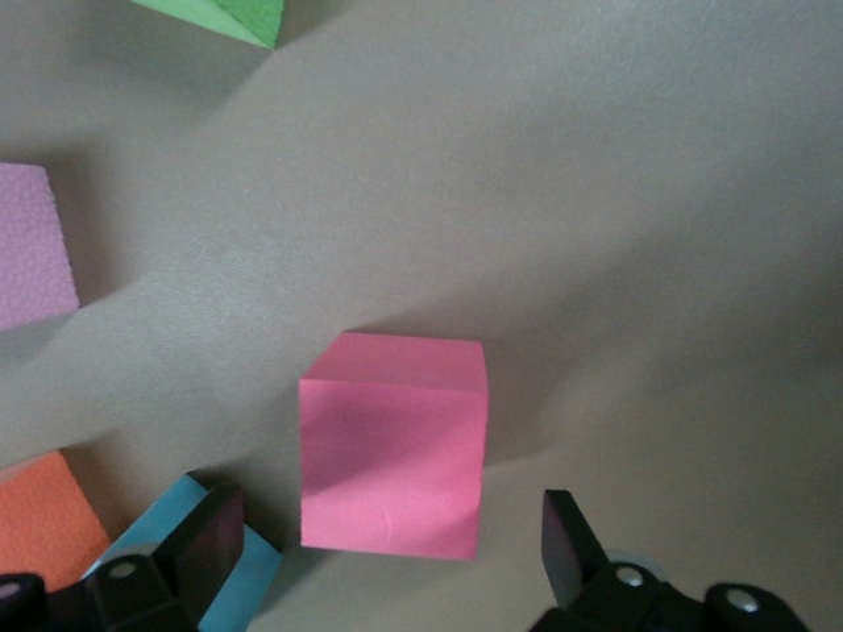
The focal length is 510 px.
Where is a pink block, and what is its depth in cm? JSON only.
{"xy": [393, 404], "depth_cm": 16.0}
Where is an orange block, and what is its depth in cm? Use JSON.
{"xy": [54, 536], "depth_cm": 22.7}
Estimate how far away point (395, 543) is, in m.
0.170
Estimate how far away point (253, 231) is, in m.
0.208
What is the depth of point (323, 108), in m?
0.196
